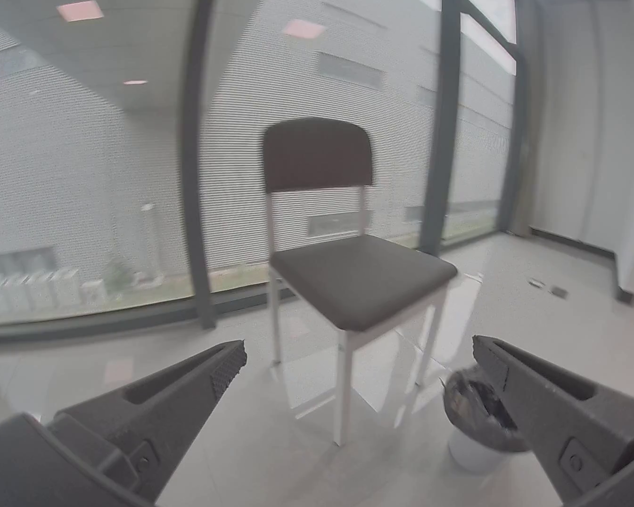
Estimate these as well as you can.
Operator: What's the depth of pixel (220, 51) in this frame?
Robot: 74.3cm
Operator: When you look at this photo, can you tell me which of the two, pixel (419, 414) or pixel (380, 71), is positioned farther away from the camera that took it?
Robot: pixel (380, 71)
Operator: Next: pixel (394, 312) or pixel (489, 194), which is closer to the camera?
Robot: pixel (394, 312)
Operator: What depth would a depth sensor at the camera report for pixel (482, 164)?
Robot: 185.1cm
